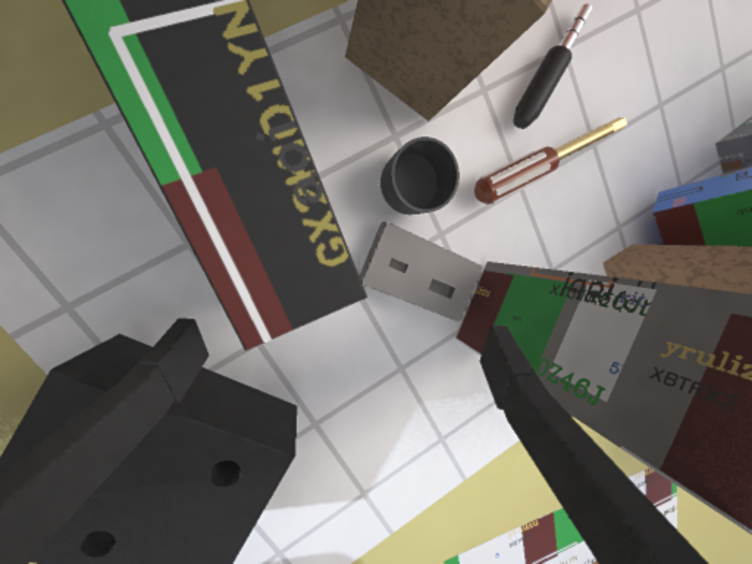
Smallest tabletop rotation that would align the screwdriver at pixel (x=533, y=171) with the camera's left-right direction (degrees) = 26
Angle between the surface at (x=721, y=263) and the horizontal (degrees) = 90
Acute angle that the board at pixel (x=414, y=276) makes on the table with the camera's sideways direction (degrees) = 23
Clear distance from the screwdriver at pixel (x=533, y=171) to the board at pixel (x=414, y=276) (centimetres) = 3
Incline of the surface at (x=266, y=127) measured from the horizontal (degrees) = 0
